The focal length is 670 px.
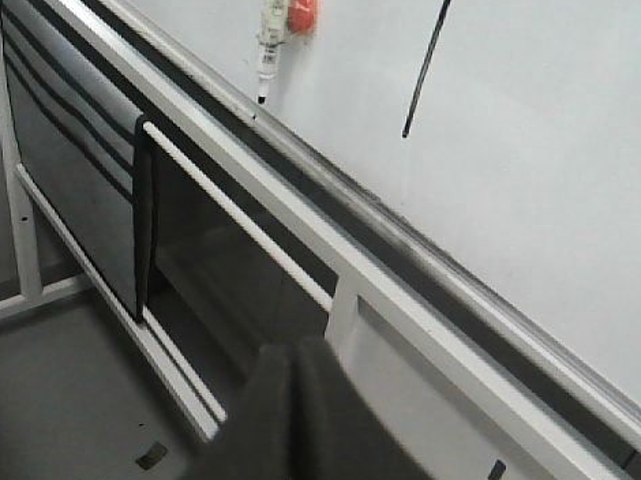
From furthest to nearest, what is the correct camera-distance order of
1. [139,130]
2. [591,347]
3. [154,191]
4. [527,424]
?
1. [154,191]
2. [139,130]
3. [527,424]
4. [591,347]

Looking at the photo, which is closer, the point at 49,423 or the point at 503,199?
the point at 503,199

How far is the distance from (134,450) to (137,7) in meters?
0.857

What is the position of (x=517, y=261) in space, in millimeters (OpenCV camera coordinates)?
(99, 10, 341)

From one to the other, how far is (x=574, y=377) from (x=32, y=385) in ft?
3.792

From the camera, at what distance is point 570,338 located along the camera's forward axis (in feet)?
1.089

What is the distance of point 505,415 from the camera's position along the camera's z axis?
0.376 m

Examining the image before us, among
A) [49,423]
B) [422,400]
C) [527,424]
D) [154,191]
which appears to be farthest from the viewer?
[49,423]

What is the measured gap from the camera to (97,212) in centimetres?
80.7

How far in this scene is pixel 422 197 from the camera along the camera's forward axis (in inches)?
14.87

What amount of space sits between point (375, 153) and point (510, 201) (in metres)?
0.094

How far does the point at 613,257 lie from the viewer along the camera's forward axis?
0.299 meters

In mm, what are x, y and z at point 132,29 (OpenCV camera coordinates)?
(-171, -192, 598)

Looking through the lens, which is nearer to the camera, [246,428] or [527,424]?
[246,428]

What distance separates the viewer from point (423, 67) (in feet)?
1.141

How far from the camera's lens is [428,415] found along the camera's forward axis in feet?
1.467

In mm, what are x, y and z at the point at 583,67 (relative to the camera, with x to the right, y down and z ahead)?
(109, -72, 282)

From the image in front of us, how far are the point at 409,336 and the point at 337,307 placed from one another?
0.073 meters

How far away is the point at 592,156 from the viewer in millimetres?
291

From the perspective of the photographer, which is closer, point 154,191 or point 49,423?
point 154,191

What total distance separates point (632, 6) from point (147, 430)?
3.761ft

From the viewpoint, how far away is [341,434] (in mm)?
83

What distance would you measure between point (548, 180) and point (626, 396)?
0.105m
